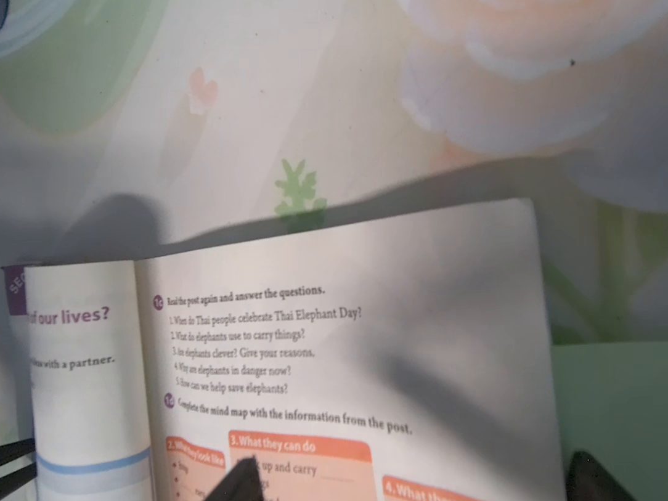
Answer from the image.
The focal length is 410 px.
How far away from the viewer does pixel x=519, y=100 sit? (Unit: inches) Digits only.
4.0
distance from camera to pixel x=640, y=332? (Unit: inches) Digits only.
3.6
how far away is pixel x=268, y=135 from the camera in this shot
(Unit: inches) Digits only.
6.0
Tell me the distance between the camera and pixel x=267, y=130. (Unit: inches) Digits only.
5.9
Checking: how far is pixel x=279, y=223 from my camera right now? (Unit: inches) Digits only.
6.0
Please compute the straight-line distance between pixel x=519, y=100 and pixel x=640, y=332. (Unit: inches) Digits only.
2.5
Pick the farther one: pixel x=36, y=139 or pixel x=366, y=198.
pixel x=36, y=139
Between pixel x=366, y=198 and pixel x=268, y=135, what's the distance? (Unit: inches) Digits only.
1.8
